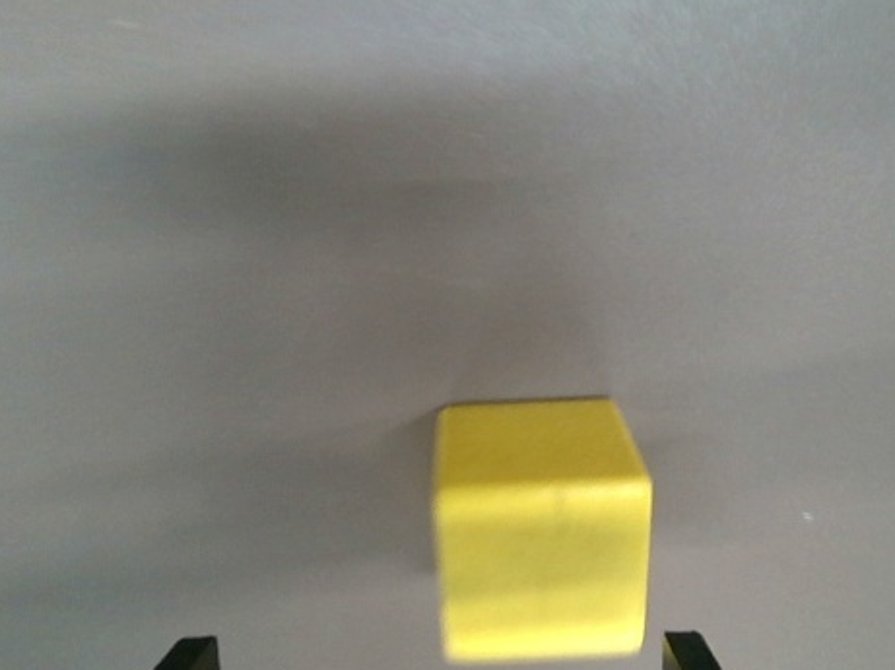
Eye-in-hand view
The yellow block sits 18.0 cm from the camera.
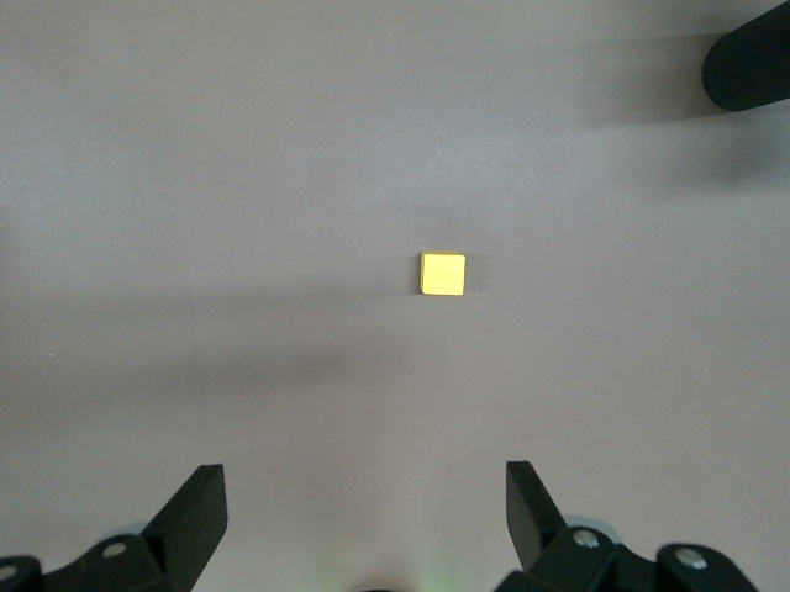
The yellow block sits 58.7 cm from the camera.
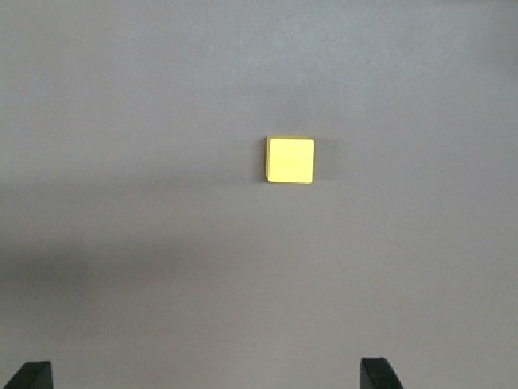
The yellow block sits 58.9 cm from the camera.
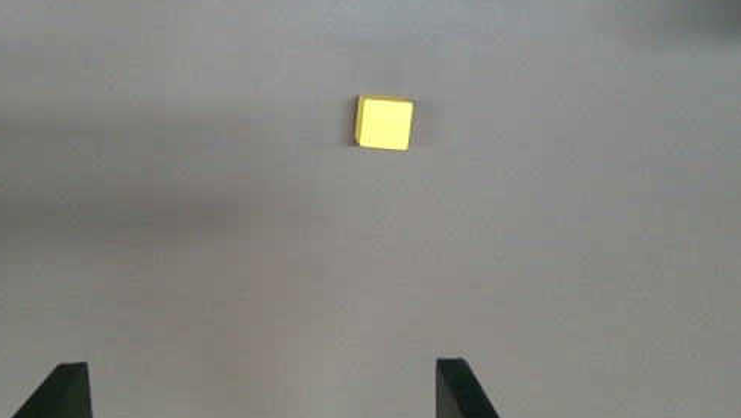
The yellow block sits 60.1 cm from the camera.
